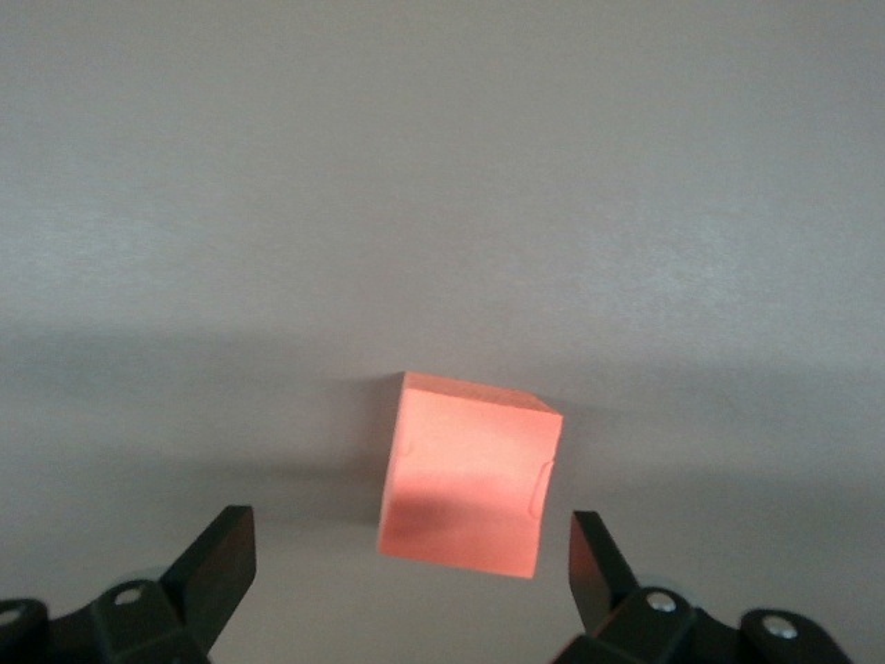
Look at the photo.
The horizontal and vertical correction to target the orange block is 20 millimeters right and 22 millimeters up.
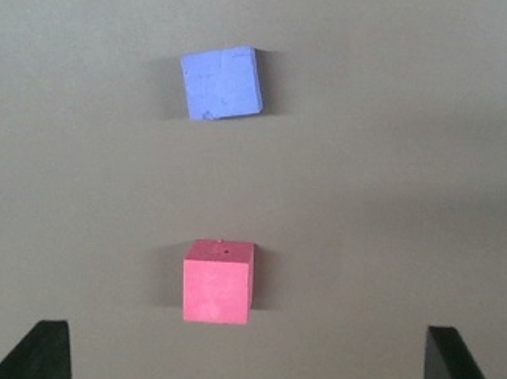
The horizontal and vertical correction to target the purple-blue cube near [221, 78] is 47 millimeters left and 77 millimeters up.
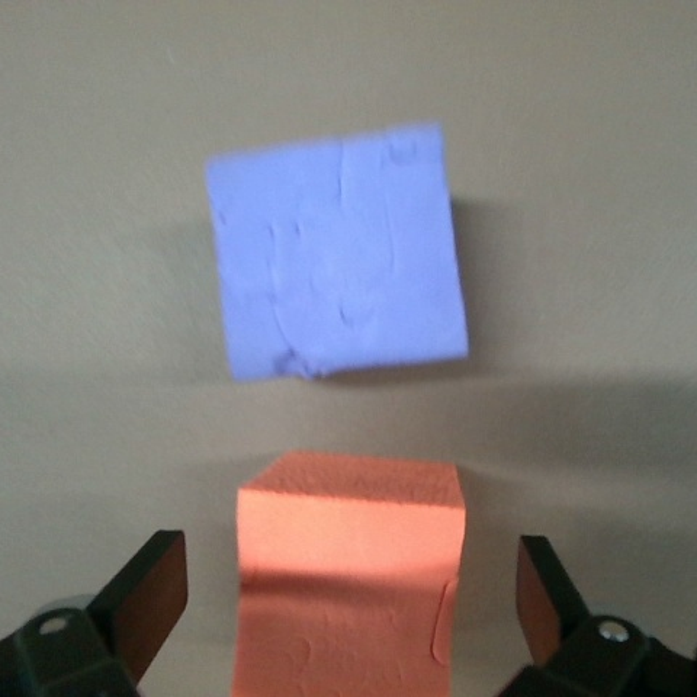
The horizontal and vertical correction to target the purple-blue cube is 3 millimeters left and 89 millimeters up.
